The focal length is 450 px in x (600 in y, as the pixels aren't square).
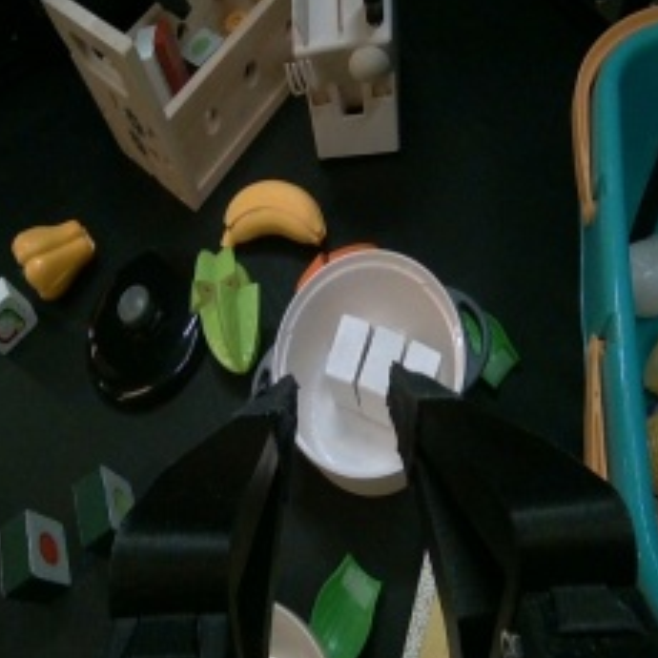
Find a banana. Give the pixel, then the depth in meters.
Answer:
(276, 215), 0.422 meters

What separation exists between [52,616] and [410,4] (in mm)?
608

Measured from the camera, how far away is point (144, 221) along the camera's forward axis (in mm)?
486

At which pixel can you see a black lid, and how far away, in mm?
(141, 330), 400 mm

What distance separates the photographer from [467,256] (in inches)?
15.82

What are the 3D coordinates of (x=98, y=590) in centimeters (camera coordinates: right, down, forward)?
(-17.6, 15.0, 33.7)

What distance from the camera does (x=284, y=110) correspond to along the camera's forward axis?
0.518 m

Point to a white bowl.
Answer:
(321, 464)

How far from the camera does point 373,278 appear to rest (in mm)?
355

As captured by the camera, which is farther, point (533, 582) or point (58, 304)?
point (58, 304)

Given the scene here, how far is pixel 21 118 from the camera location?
1.982 ft

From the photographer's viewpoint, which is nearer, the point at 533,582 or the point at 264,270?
the point at 533,582

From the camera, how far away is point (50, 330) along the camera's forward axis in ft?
1.473

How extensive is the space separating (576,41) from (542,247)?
0.218 meters

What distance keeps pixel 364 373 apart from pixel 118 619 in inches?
10.60

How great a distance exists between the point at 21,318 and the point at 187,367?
191mm

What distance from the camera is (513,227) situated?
1.334 feet

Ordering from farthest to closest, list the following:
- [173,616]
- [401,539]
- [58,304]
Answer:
[58,304] > [401,539] > [173,616]

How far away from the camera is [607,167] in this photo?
0.252 meters

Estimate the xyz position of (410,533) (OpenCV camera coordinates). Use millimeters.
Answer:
(59, 111, 324)
